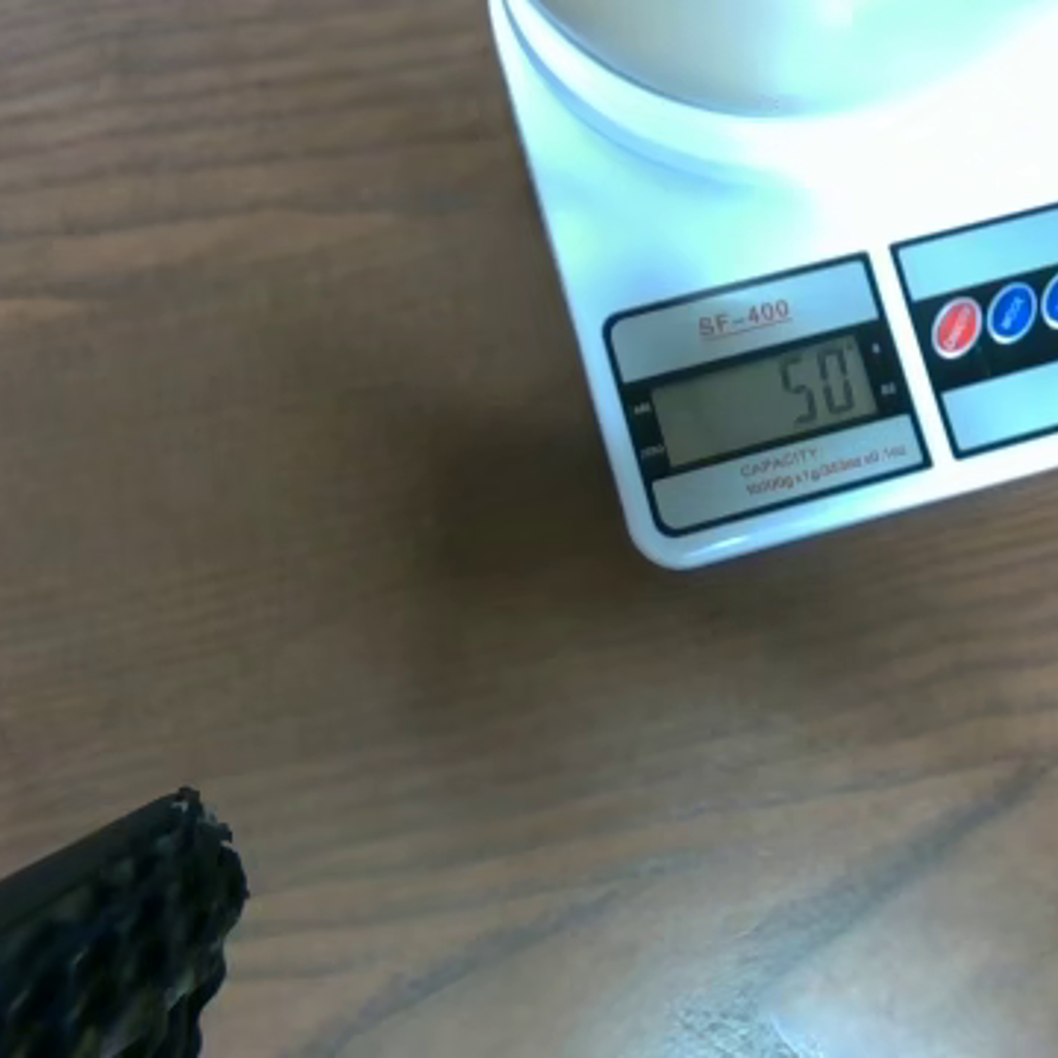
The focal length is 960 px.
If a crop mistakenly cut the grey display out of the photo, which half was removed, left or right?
right
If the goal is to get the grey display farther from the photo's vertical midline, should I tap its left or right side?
left
